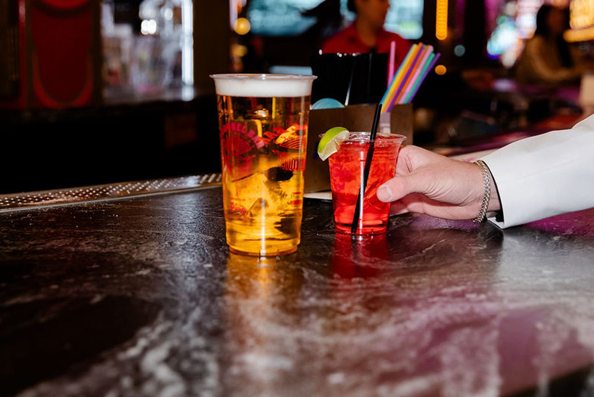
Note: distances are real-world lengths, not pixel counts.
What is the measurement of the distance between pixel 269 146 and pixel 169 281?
0.58 ft

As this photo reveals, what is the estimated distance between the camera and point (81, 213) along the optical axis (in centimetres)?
109

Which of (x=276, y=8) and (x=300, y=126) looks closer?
(x=300, y=126)

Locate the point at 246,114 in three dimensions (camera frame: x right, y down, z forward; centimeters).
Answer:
(-5, -9, 79)

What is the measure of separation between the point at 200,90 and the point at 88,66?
0.97 metres

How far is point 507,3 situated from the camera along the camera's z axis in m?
20.6

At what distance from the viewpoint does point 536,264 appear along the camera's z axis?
821 millimetres

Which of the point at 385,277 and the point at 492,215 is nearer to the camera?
the point at 385,277

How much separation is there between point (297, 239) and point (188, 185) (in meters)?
0.53

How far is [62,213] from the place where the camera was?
1085 millimetres

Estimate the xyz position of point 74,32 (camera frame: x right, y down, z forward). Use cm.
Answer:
(-101, -75, 337)

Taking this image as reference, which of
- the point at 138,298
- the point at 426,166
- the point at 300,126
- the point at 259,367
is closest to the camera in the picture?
the point at 259,367

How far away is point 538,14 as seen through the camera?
6208mm

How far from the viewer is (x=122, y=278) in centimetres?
75

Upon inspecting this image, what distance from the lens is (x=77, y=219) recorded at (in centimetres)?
105

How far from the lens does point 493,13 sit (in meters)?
18.9

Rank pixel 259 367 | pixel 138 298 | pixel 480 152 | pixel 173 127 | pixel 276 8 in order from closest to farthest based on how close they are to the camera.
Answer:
pixel 259 367 < pixel 138 298 < pixel 480 152 < pixel 173 127 < pixel 276 8

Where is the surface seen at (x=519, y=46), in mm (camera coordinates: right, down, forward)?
(5448, -3703, 17782)

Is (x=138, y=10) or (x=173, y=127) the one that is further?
(x=138, y=10)

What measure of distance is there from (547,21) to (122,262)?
6.10 metres

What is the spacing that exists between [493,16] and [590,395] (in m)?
19.4

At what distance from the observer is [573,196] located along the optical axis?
97cm

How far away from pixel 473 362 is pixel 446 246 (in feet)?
1.22
